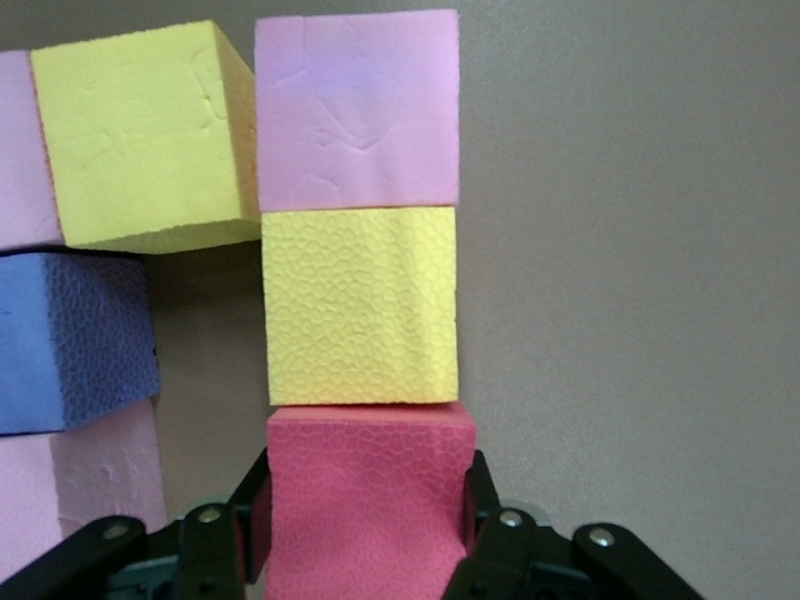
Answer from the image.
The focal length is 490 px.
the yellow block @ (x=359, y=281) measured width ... 2.2 in.
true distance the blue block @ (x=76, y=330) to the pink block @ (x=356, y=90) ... 4.8 in.
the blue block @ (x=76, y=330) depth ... 6.4 in.
